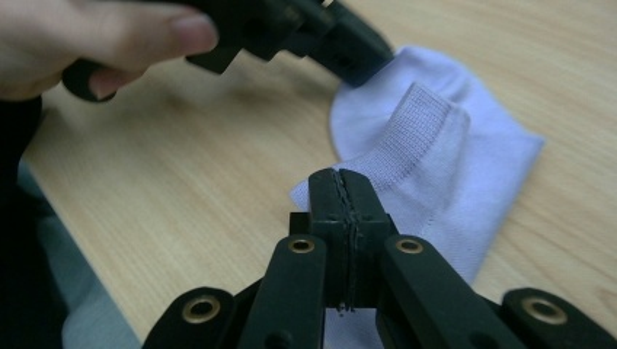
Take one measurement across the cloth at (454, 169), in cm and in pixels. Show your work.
True size ~ 8.7 cm
Edges: (363, 85), (504, 216)
Apparent size = sqrt((504 - 363)**2 + (216 - 85)**2) = 192 px
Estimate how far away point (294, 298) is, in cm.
5.5
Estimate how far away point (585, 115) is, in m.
0.148
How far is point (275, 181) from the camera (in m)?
0.147
